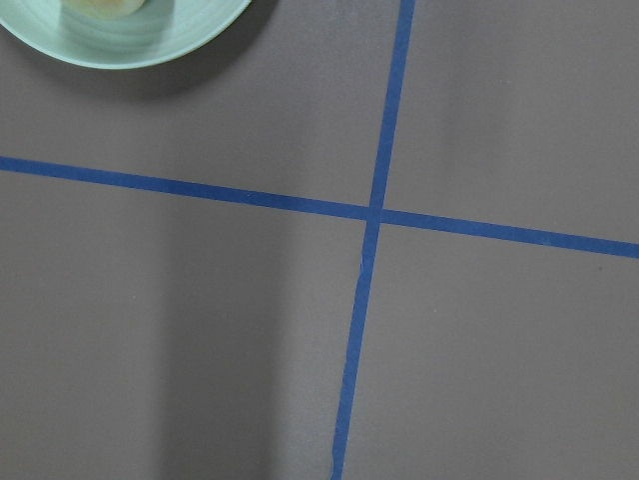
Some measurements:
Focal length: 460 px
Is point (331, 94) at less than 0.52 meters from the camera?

Yes.

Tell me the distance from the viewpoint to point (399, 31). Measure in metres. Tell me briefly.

From the lens, point (399, 31) is about 0.323 meters away.

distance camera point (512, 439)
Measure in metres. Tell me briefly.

Point (512, 439) lies at roughly 0.343 meters from the camera.

